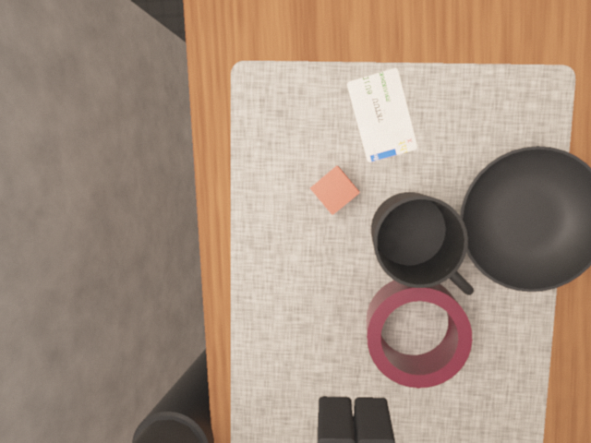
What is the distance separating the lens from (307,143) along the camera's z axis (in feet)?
1.483

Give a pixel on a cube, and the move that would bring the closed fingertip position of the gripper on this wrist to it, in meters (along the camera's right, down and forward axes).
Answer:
[334,190], offset (0.023, -0.093, 0.291)

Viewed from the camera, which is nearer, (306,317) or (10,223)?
(306,317)

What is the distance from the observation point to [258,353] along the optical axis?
1.597 ft

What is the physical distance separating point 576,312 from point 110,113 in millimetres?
790

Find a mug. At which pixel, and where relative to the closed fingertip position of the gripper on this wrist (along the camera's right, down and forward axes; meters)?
[420, 241], offset (0.117, -0.041, 0.315)

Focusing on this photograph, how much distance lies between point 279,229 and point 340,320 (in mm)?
122

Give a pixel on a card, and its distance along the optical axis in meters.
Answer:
(382, 114), 0.436 meters

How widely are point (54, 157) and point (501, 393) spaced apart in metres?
0.678

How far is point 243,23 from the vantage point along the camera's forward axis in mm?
448

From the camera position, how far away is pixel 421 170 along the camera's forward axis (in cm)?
43.7

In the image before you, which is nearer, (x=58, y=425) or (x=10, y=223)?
(x=10, y=223)

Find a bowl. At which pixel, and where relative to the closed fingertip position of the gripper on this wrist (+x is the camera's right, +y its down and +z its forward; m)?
[536, 219], offset (0.234, -0.065, 0.295)

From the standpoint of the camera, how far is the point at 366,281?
0.459 m

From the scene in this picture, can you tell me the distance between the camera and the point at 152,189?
949 millimetres

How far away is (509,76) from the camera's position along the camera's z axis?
1.357ft

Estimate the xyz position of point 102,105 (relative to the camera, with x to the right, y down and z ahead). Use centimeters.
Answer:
(-33.6, -20.3, 77.5)

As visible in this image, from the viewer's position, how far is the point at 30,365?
603 mm

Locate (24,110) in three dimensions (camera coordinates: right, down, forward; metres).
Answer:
(-0.361, -0.149, 0.603)

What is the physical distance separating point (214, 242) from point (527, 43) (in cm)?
38.8
